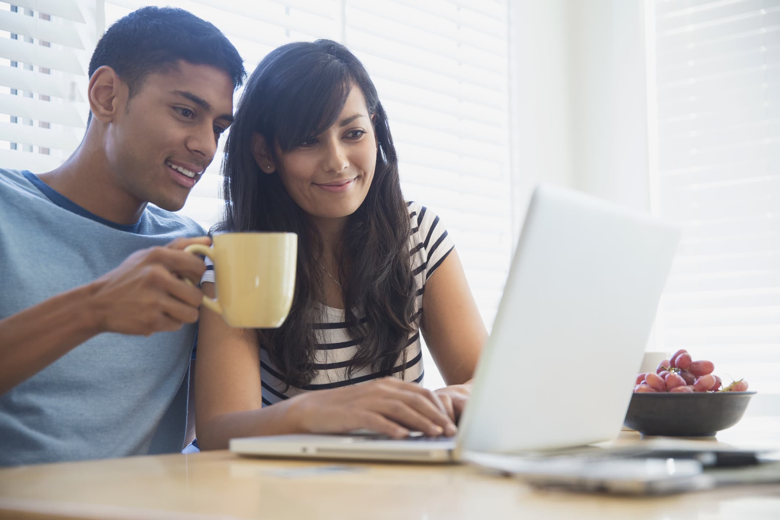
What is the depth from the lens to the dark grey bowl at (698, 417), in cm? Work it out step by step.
Edges: (625, 416), (744, 414)
True span across the view ≈ 17.1 cm
Span in the image = √((744 − 625)² + (416 − 414)²) = 119 px
Focal length ≈ 730 px
Distance = focal length × true span / span in the image = 730 × 17.1 / 119 = 104.9 cm
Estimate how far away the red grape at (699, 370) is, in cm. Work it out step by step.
Edges: (688, 370), (713, 364)
True span across the view ≈ 4.0 cm
Span in the image = √((713 − 688)² + (370 − 364)²) = 26 px
Distance = focal length × true span / span in the image = 730 × 4.0 / 26 = 112.3 cm
